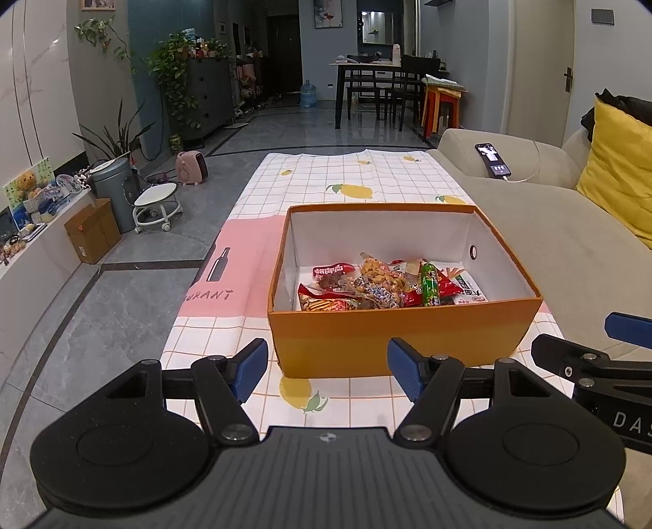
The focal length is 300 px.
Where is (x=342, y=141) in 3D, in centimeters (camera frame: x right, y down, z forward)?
(14.1, -118.3, 258.3)

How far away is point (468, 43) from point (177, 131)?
2.87 meters

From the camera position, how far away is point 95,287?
3.553 ft

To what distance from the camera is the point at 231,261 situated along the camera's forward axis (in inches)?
20.33

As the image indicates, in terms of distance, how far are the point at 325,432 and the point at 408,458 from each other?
0.063ft

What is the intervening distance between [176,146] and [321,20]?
3139mm

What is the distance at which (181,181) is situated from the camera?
1880mm

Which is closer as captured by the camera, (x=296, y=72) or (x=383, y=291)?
(x=383, y=291)

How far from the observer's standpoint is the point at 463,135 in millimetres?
949

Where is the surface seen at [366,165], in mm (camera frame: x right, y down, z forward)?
(117, -317, 861)

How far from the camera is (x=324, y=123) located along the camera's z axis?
317.8 centimetres

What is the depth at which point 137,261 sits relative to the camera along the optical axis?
1216mm

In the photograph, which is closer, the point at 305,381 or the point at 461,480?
the point at 461,480

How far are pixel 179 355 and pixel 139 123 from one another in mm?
2530

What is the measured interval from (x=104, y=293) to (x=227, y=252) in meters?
0.94

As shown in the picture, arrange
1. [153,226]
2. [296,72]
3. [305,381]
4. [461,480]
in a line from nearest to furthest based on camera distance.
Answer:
1. [461,480]
2. [305,381]
3. [153,226]
4. [296,72]

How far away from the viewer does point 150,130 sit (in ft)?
7.11

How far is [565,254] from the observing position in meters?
0.51

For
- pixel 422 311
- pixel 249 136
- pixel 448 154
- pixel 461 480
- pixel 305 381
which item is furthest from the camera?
pixel 249 136

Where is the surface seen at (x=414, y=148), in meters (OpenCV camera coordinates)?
(0.757, -1.073, 2.415)

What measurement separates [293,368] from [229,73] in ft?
13.28

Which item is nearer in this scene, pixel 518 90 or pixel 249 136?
pixel 518 90

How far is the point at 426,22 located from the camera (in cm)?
269.0
